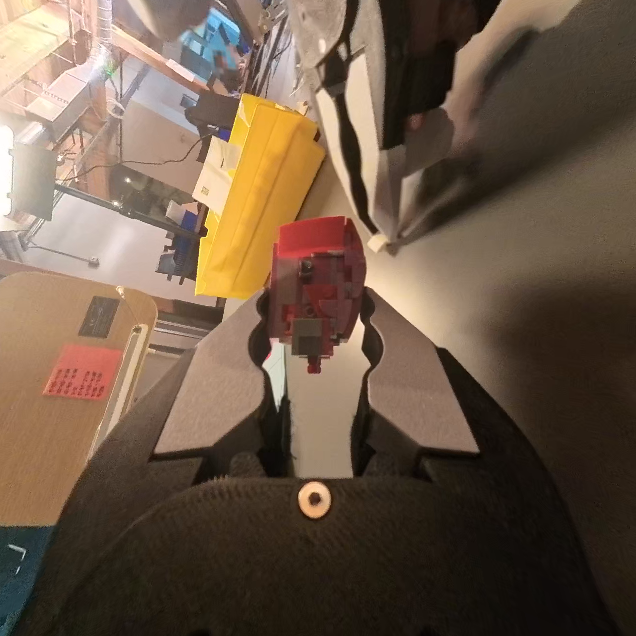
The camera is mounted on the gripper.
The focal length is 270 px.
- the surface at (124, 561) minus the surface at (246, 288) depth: -41.6 cm
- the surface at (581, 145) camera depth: 11.2 cm
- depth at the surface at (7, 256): 289.3 cm
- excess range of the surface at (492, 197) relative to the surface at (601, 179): 3.8 cm
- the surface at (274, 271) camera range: 12.9 cm
